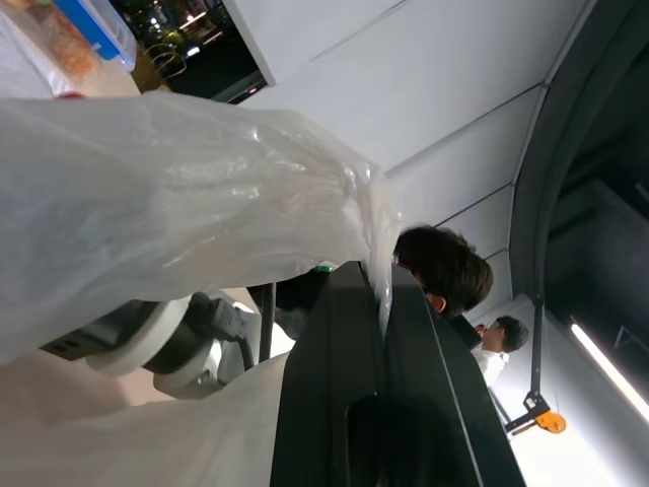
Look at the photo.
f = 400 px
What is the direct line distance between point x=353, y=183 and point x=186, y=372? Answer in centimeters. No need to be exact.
about 19 cm
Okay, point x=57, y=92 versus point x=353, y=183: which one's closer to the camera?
point x=353, y=183
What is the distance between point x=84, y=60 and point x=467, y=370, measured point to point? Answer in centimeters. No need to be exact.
about 59 cm
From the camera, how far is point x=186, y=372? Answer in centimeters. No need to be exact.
about 24 cm
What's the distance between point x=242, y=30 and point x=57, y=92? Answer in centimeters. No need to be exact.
about 94 cm
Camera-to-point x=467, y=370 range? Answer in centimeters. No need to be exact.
about 6 cm
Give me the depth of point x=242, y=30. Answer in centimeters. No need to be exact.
about 125 cm
